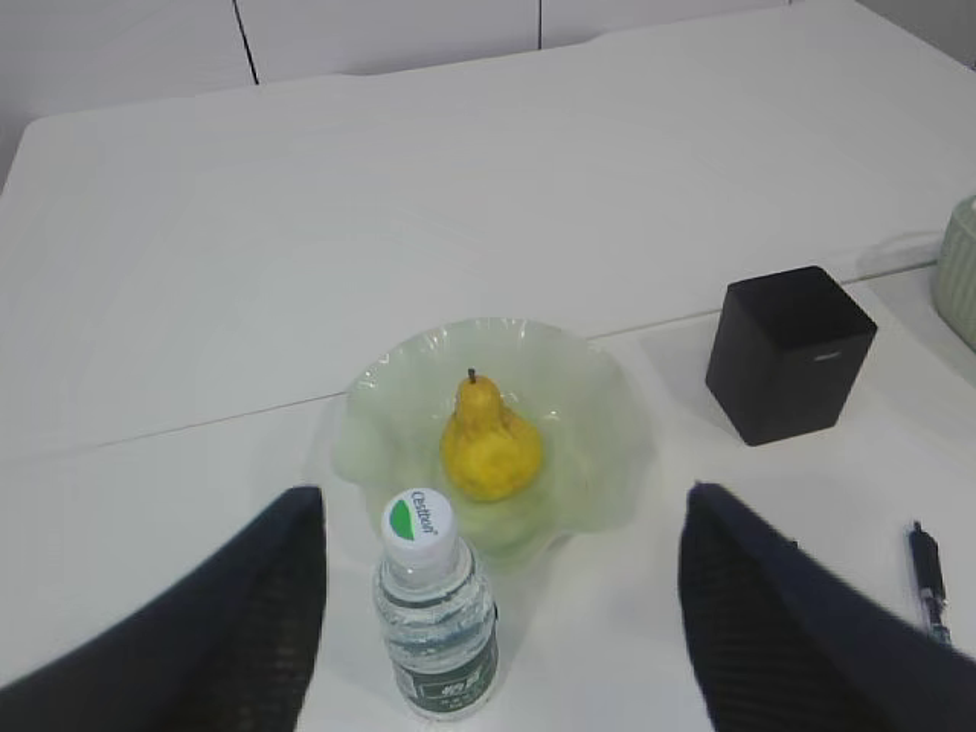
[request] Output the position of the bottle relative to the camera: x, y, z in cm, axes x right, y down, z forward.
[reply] (-2.5, 11.4, 33.9)
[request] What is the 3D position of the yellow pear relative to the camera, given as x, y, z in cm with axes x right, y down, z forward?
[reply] (0.1, 7.1, 50.0)
